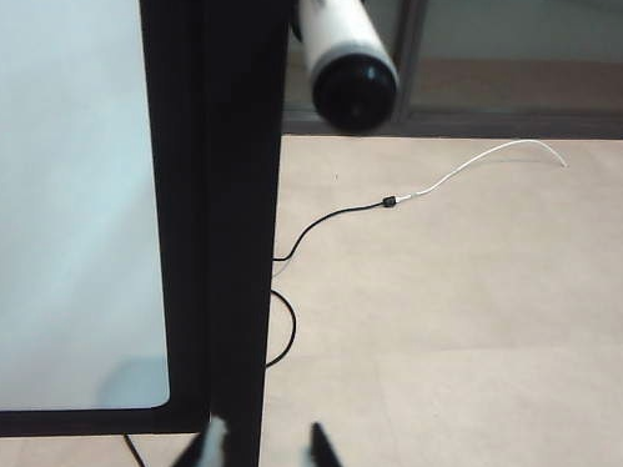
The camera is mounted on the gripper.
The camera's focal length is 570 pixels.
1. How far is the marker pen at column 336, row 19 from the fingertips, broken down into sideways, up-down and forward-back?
right 1.1 cm, up 5.6 cm, forward 5.1 cm
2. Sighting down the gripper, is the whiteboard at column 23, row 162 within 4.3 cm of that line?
no
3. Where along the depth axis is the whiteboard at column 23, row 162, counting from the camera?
approx. 15.6 cm
